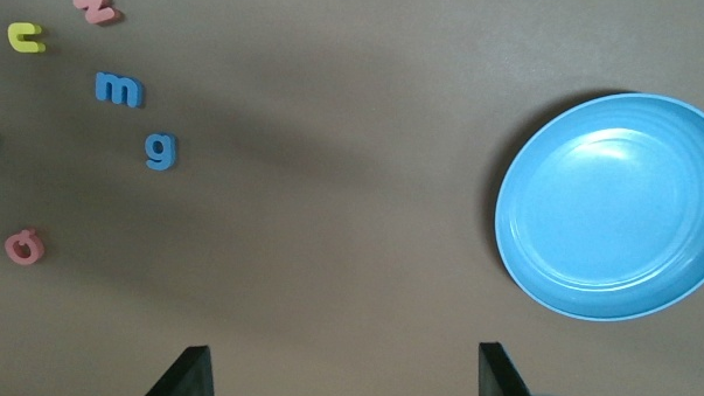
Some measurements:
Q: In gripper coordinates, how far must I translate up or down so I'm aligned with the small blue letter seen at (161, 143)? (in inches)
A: 2.7in up
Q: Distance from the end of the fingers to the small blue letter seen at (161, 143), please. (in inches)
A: 12.0in
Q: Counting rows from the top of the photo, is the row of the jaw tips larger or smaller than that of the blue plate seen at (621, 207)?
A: larger
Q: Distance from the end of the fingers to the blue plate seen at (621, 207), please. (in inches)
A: 12.4in
